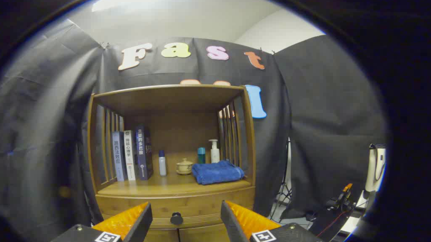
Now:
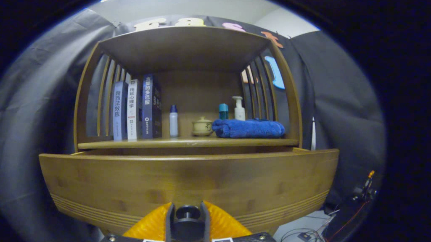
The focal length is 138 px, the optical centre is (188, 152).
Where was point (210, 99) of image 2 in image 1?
[192, 138]
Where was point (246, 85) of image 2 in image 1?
[222, 123]
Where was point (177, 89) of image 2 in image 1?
[164, 132]
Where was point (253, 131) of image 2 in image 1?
[217, 180]
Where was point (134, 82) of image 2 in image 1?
[128, 133]
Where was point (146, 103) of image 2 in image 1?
[140, 153]
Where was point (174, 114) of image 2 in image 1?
[162, 159]
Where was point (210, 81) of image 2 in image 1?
[191, 122]
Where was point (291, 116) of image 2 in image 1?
[249, 166]
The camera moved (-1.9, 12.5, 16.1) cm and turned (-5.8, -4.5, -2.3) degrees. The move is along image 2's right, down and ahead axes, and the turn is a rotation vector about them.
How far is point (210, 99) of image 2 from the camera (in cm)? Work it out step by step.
Same point in image 1: (192, 138)
Lens distortion: too large to triangulate
Depth ≈ 58.3 cm
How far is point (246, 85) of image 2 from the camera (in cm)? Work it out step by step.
Same point in image 1: (222, 123)
Lens distortion: too large to triangulate
Depth ≈ 54.4 cm
